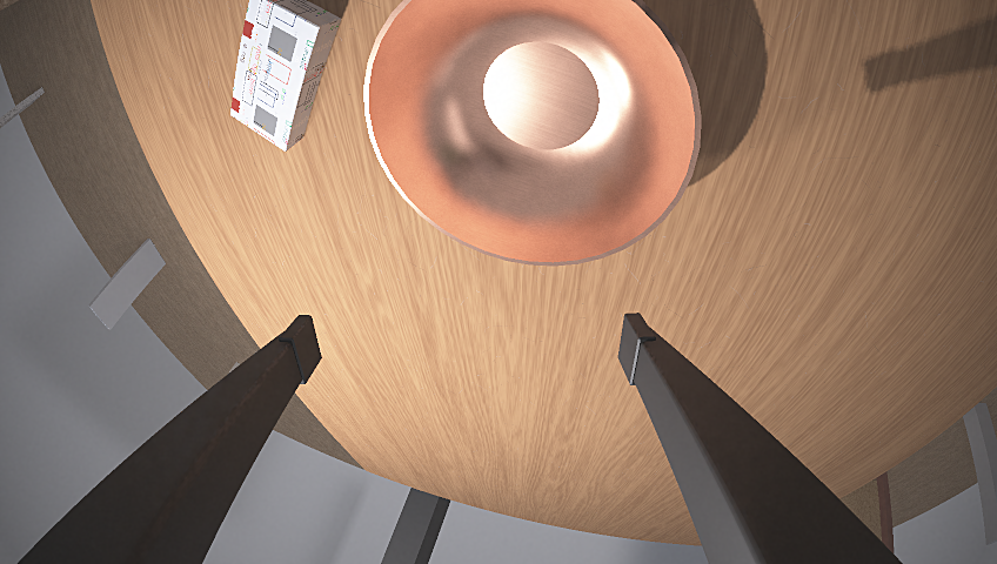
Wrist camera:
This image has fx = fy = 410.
**Question:** With a tolerance of 4.1 cm, is the gripper pointed at the bowl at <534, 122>? (Y/N)
**Answer:** N.

**Question:** With a tolerance of 2.3 cm, is the gripper pointed at the point at <443, 239>? (Y/N)
**Answer:** N.

**Question:** How far does the TCP still need to travel forward to reach the level of the box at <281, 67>?
**Answer:** 15.6 cm.

**Question:** In a straight line, how far is the point at <796, 0> from the fingertips?
**Answer:** 23.0 cm.

**Question:** Looking down the gripper's axis, how far ahead of the tips is the bowl?
**Answer:** 14.8 cm.

**Question:** In the gripper's frame of reference, is the box up or down from the jaws' axis, and how much?
**Answer:** Up: 10.8 cm.

